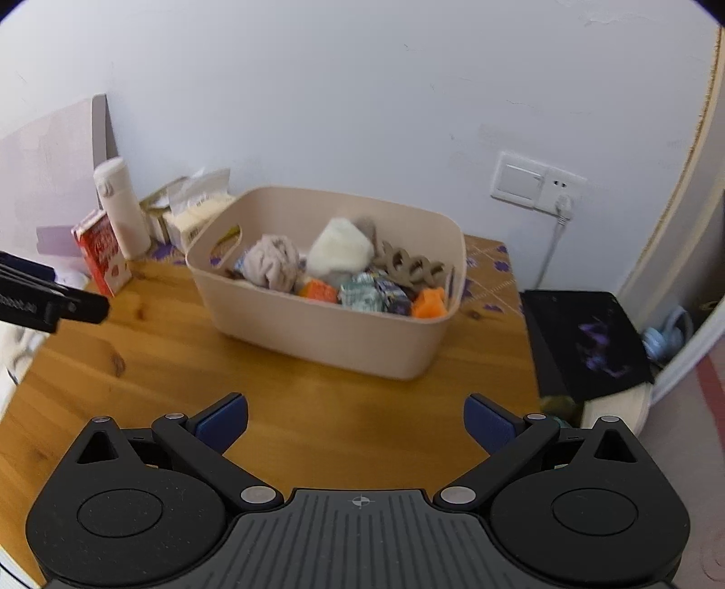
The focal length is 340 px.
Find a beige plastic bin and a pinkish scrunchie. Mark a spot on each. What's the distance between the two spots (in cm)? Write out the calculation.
Beige plastic bin: at (317, 335), depth ≈ 33.5 cm
Pinkish scrunchie: at (272, 263), depth ≈ 36.5 cm
Gap in the image plane ≈ 9.6 cm
Depth gap = 36.5 - 33.5 = 3.0 cm
Total distance = √(gap in the image plane² + depth gap²) = √(9.6² + 3.0²) = 10.1 cm
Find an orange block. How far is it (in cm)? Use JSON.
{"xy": [320, 290], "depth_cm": 38.6}
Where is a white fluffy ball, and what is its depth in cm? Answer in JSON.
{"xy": [340, 249], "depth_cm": 40.7}
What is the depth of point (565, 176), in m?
0.481
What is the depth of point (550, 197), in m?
0.516
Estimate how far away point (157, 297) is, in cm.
45.1
